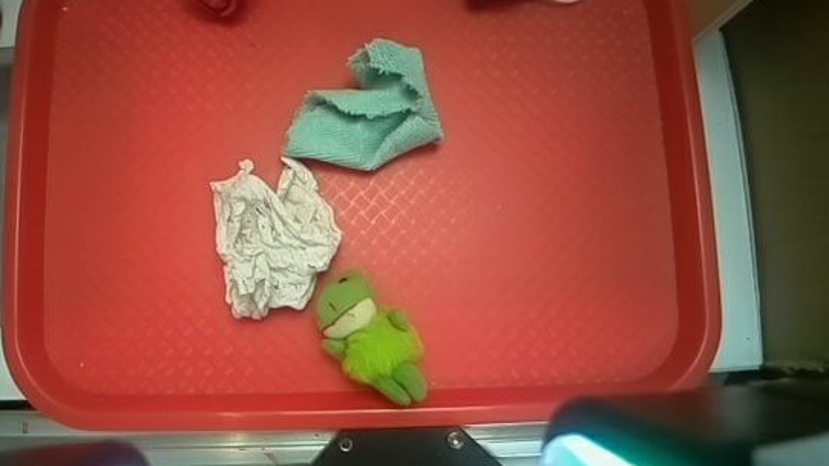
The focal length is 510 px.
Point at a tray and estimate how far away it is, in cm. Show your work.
Pixel: (553, 224)
Edges: (8, 178), (705, 168)
Size in the image = √((705 − 8)² + (178 − 168)²) = 697 px
Actual size ≈ 40.8 cm
Distance = focal length × actual size / size in the image = 510 × 40.8 / 697 = 29.9 cm
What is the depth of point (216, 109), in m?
0.299
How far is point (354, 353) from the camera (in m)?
0.258
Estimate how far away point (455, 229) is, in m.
0.294
